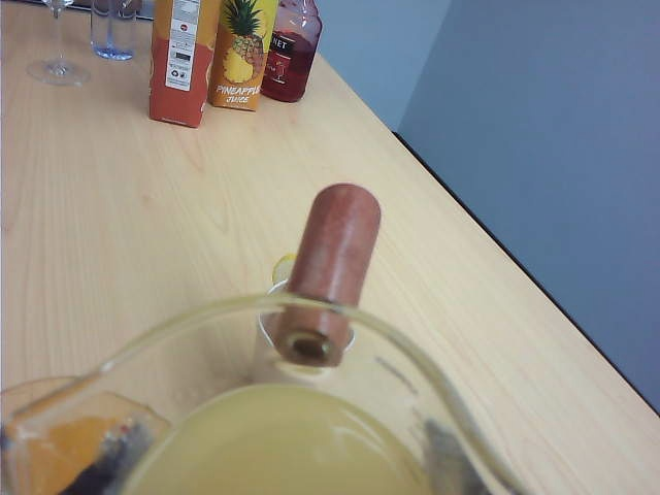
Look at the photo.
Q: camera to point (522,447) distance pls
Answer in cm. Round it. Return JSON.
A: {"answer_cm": 42}
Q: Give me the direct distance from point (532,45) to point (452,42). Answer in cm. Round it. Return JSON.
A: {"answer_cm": 48}
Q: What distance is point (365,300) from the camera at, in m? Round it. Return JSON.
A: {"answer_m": 0.50}
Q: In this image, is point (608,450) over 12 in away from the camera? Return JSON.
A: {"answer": true}
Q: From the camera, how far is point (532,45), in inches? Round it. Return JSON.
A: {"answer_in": 70}
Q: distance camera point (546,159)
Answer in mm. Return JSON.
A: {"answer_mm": 1768}
